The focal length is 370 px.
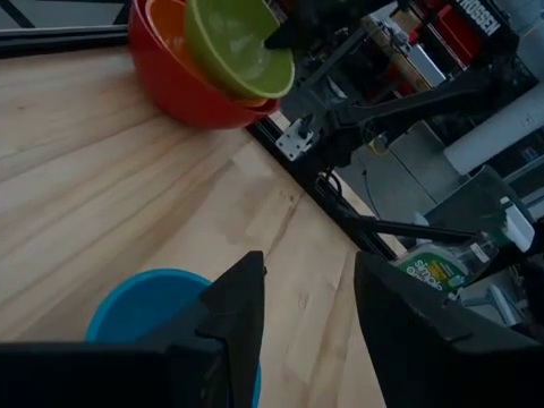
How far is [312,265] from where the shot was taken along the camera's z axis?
1.957 ft

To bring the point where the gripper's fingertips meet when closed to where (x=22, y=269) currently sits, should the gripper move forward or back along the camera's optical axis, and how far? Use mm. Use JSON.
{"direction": "forward", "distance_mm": 198}

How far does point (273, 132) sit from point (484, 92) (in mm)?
385

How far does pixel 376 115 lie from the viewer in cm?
64.8

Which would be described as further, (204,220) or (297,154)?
(297,154)

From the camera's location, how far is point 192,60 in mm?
508

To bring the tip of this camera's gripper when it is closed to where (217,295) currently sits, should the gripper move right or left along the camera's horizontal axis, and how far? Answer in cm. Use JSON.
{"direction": "left", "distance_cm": 2.5}

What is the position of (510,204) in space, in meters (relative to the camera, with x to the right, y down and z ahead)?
(0.389, 0.001, 0.583)

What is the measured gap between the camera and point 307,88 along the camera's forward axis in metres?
3.12

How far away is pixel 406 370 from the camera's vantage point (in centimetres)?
7.3

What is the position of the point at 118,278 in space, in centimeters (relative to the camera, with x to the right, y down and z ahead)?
(-14.9, 7.2, 35.9)

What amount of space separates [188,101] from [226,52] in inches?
4.33

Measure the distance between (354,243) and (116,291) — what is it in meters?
0.55

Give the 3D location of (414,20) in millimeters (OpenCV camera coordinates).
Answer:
(1006, -1295, 2562)

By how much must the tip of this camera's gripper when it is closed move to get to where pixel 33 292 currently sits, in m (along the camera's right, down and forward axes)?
(-0.208, 0.053, 0.193)

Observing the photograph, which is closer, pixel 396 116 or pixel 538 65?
pixel 396 116

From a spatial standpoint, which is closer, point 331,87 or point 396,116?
point 396,116

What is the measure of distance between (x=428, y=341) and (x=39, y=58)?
539 mm

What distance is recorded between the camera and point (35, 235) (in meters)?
0.33

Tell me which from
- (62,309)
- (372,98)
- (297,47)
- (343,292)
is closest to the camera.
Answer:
(62,309)

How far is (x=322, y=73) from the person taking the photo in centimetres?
297.6

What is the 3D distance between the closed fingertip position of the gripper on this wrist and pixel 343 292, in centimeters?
53.2

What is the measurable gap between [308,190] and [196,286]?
1.391ft

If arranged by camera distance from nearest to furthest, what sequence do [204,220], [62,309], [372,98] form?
1. [62,309]
2. [204,220]
3. [372,98]

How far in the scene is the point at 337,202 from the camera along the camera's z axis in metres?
0.74

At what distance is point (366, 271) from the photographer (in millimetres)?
93

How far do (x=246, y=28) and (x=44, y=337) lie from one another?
1.597 ft
